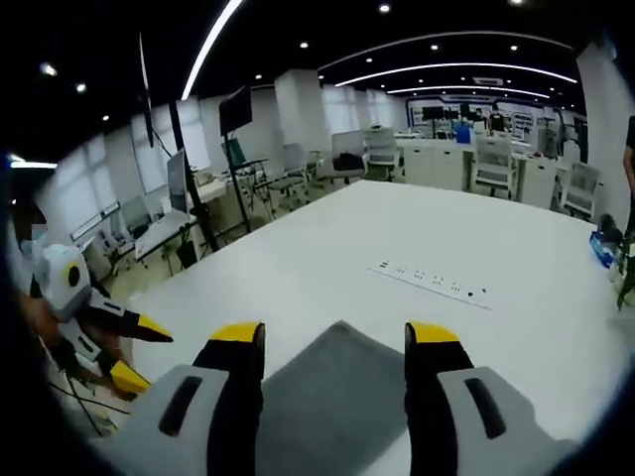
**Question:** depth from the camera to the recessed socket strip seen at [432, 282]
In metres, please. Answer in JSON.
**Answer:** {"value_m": 0.374}

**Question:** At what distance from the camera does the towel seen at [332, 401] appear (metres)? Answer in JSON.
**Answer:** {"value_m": 0.210}

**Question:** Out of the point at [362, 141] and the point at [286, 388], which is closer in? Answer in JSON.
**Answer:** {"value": "point at [286, 388]"}

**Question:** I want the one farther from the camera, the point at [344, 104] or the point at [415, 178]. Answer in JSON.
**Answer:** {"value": "point at [344, 104]"}

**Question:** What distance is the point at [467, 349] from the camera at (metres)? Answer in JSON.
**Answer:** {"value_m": 0.226}

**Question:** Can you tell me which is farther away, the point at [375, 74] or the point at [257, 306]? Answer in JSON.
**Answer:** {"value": "point at [375, 74]"}

